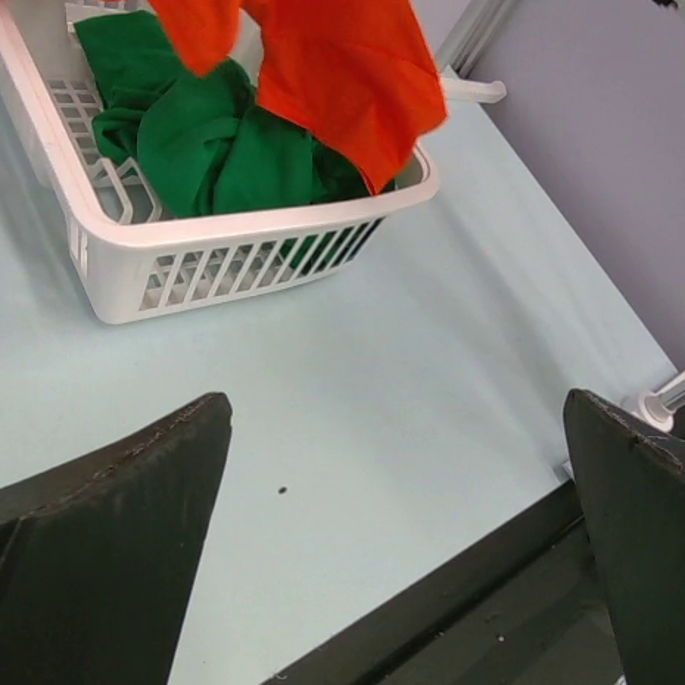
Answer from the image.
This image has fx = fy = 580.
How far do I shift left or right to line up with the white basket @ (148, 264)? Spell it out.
left: seventeen centimetres
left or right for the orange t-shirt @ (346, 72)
left
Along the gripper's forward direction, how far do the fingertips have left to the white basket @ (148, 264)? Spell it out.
twenty centimetres
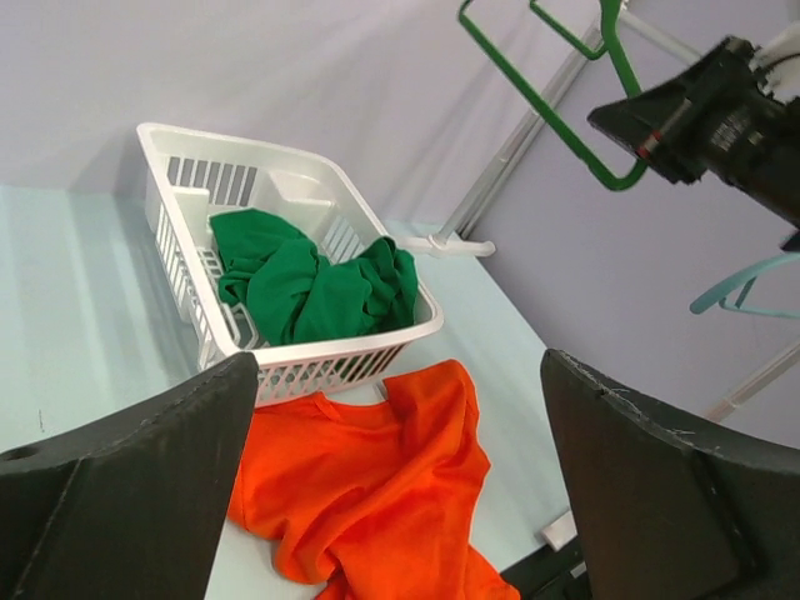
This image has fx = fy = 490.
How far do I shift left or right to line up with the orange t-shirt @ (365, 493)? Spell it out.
left: four centimetres
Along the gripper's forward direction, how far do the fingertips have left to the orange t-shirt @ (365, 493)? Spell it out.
ten centimetres
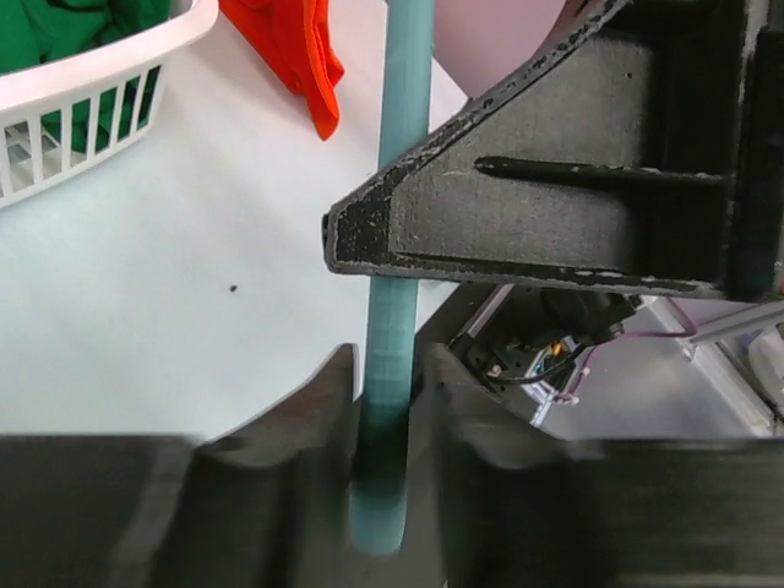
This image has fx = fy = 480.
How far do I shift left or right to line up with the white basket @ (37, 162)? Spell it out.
left: twenty-four centimetres
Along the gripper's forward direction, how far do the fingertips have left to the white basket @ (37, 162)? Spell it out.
nineteen centimetres
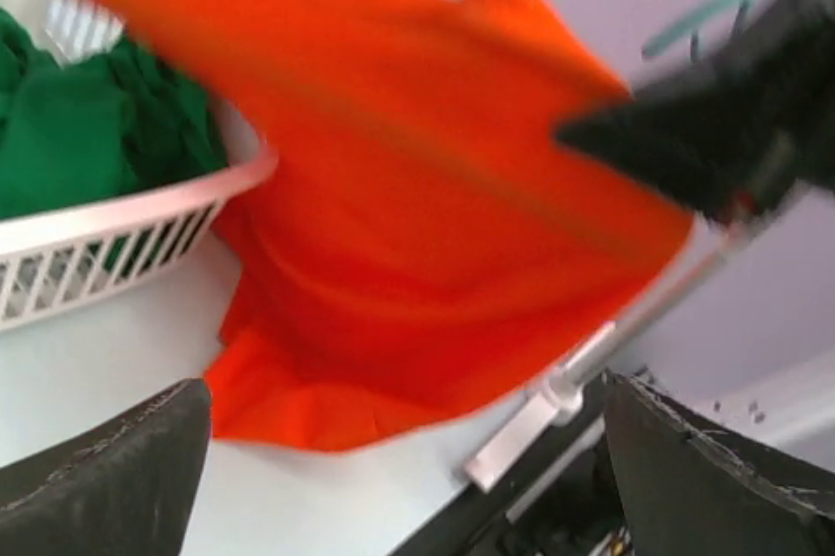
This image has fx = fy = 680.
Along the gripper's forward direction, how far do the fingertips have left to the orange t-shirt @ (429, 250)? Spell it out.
twenty-one centimetres
